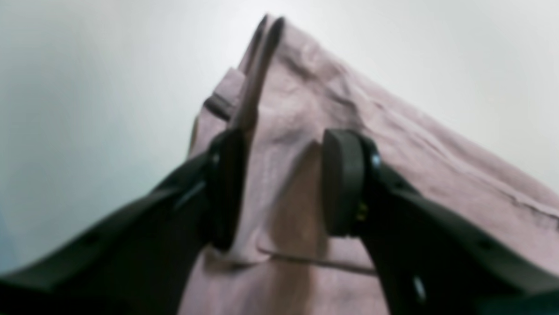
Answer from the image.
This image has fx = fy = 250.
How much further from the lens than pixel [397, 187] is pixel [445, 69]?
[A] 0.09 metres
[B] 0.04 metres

[A] 0.09 metres

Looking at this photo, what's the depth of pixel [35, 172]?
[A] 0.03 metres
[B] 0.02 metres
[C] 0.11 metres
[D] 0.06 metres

[C] 0.11 metres

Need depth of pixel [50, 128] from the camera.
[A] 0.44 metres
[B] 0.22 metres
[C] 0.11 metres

[C] 0.11 metres

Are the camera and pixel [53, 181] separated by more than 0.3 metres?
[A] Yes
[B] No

[B] No

